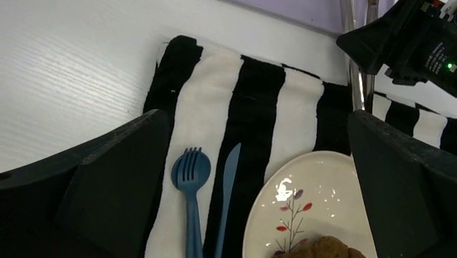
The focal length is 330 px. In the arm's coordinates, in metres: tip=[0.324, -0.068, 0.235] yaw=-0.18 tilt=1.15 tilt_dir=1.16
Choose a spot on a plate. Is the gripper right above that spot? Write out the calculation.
Plate: pixel (312, 200)
Spot straight below the gripper: (171, 135)
Offset right in the image ≈ 0.169 m
Offset up in the image ≈ -0.076 m
Image right, in the arm's axes = (cos(yaw), sin(yaw)) = (cos(-0.18), sin(-0.18)) = (0.984, -0.179)
Image up, in the arm's axes = (-sin(yaw), cos(yaw)) = (0.179, 0.984)
Move = offset right × image right + offset up × image up = 0.169 × (0.984, -0.179) + (-0.076) × (0.179, 0.984) = (0.153, -0.105) m
Goal = tip + move = (0.324, -0.068) + (0.153, -0.105) = (0.477, -0.173) m
Length of the move = √(0.153² + (-0.105)²) = 0.186 m
Lined up (within 0.02 m)? 0.186 ≥ 0.02, so no
